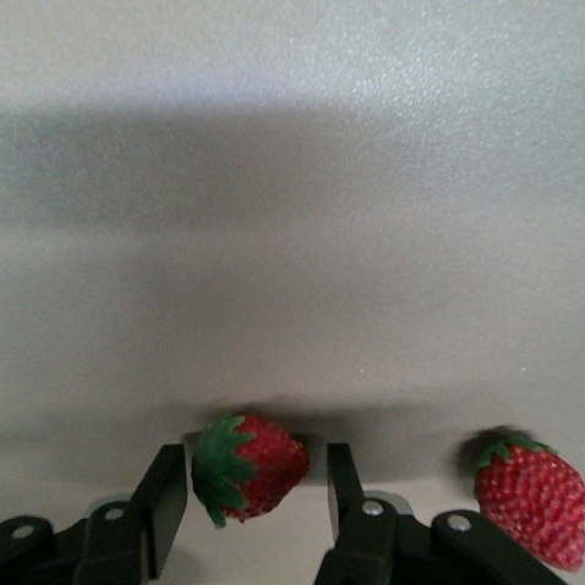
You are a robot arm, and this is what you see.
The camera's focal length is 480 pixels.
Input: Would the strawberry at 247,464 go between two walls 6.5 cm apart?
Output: yep
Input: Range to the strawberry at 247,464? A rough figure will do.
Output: 13 cm
